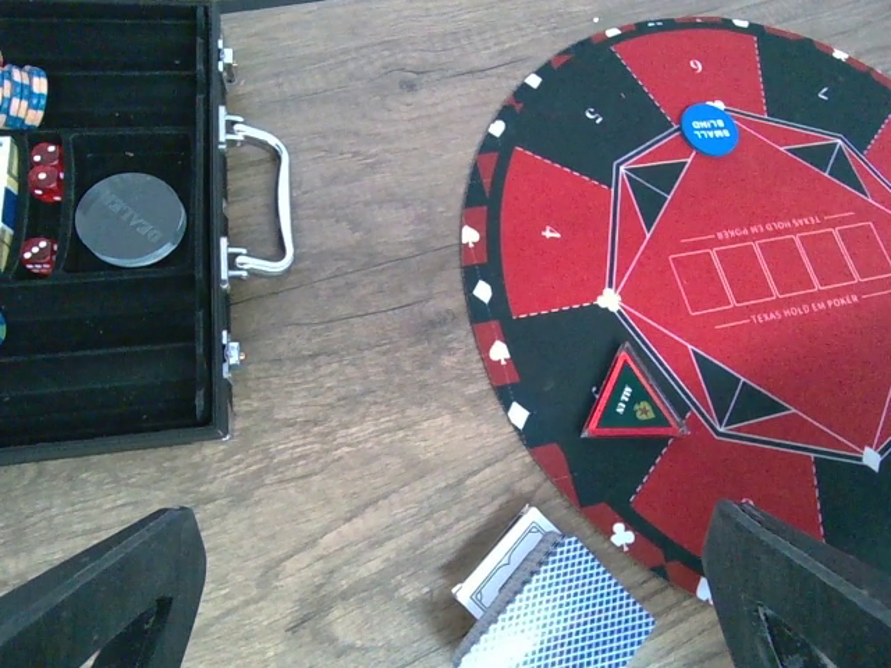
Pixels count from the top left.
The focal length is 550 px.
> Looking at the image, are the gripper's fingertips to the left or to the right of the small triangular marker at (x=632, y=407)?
Left.
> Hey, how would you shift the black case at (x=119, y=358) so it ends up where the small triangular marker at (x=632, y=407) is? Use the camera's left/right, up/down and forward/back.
Right: 298 mm, then down: 33 mm, then forward: 51 mm.
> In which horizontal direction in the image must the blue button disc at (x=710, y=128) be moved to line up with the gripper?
Left.
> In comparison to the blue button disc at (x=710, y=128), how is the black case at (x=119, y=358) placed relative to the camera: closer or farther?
Closer.
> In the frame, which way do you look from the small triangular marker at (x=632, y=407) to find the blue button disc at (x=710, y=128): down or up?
Up.
